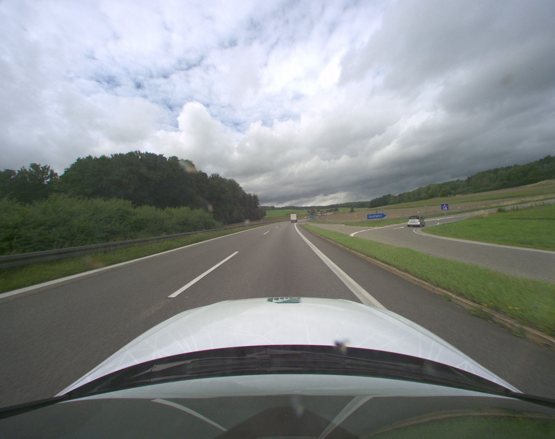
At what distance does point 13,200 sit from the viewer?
6912 mm

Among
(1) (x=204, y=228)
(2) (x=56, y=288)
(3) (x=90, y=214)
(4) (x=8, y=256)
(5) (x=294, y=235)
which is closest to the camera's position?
(2) (x=56, y=288)

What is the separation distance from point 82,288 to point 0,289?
181 cm

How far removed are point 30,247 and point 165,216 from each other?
10.3 m

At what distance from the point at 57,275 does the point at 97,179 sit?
239 ft

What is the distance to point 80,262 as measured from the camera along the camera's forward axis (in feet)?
22.2

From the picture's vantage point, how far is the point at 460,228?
1899cm

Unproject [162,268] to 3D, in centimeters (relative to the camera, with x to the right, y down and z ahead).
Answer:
(-391, 163, 684)

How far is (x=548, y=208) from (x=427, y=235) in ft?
82.6

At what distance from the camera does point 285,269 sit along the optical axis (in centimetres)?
645

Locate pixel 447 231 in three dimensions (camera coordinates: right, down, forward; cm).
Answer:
(1397, 108, 1750)

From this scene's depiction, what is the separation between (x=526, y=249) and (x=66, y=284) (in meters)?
16.4

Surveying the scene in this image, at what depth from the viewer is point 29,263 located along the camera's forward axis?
5767mm

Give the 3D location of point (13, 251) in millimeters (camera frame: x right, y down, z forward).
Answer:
(-8025, 983, 6221)

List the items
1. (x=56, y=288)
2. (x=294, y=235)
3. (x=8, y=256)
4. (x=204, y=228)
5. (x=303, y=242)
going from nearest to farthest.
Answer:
(x=56, y=288) → (x=8, y=256) → (x=303, y=242) → (x=204, y=228) → (x=294, y=235)

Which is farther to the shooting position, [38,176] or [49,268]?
[38,176]

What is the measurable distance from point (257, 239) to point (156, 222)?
23.4 ft

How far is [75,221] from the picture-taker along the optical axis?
8378 mm

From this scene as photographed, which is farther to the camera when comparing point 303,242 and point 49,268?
point 303,242

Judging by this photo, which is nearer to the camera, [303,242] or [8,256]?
[8,256]

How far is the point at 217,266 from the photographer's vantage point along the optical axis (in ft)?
22.7

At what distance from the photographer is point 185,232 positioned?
1683 cm

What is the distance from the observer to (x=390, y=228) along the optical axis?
2719 cm
